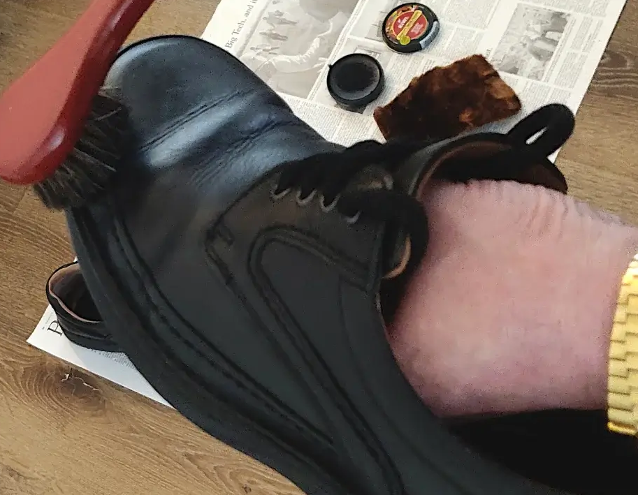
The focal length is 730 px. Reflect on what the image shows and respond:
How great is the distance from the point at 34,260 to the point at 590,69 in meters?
0.58

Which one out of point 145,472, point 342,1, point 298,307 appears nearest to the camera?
point 298,307

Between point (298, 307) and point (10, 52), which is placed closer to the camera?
point (298, 307)

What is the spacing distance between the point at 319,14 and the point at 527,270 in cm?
45

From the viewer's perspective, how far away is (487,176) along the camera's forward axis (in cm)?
49

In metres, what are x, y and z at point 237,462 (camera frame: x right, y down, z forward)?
(-0.07, 0.19, 0.64)

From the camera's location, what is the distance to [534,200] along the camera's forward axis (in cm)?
45

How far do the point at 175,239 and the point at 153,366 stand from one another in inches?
3.8

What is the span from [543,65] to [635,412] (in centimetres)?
43

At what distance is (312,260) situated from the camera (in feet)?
1.53

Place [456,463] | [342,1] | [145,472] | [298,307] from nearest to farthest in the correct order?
[456,463]
[298,307]
[145,472]
[342,1]

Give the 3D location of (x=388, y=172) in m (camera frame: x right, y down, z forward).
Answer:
(0.04, -0.05, 0.46)

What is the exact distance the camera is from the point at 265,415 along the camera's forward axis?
0.51 meters

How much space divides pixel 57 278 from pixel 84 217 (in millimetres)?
135

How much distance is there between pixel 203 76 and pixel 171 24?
23 cm

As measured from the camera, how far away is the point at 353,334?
1.42 feet

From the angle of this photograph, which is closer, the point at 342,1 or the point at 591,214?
the point at 591,214

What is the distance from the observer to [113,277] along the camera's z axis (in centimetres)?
56

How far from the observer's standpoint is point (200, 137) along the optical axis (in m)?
0.58

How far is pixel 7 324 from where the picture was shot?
0.72 meters

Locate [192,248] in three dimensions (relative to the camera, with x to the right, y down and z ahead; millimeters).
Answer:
(-92, 1, 530)

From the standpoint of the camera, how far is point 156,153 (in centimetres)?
57

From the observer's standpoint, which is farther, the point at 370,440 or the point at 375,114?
the point at 375,114
